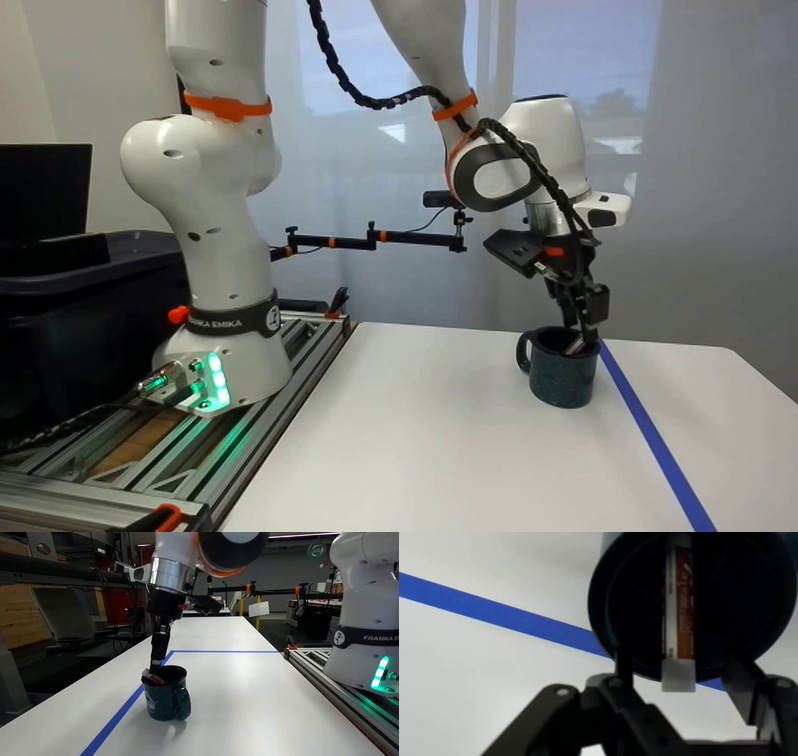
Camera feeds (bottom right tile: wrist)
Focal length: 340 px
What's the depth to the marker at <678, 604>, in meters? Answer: 0.187 m.
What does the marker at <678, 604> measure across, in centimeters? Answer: 1.6 cm.
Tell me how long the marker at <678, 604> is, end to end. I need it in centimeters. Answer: 8.9 cm.
